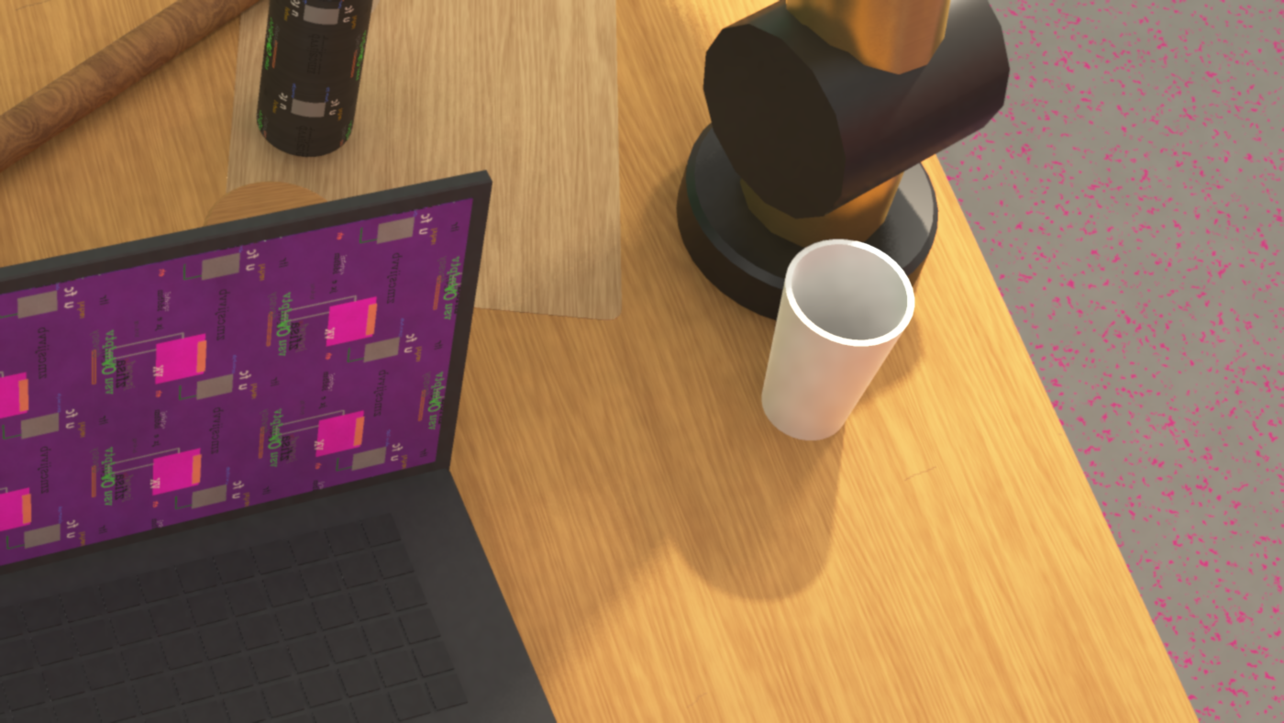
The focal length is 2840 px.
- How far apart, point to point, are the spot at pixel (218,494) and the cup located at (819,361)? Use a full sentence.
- The estimated distance from the cup located at (819,361) to the spot at pixel (218,494) is 0.31 meters.
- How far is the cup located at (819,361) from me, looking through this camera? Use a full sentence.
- The cup located at (819,361) has a depth from the camera of 1.44 meters.
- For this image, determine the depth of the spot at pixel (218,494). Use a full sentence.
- Looking through the camera, the spot at pixel (218,494) is about 1.37 meters away.
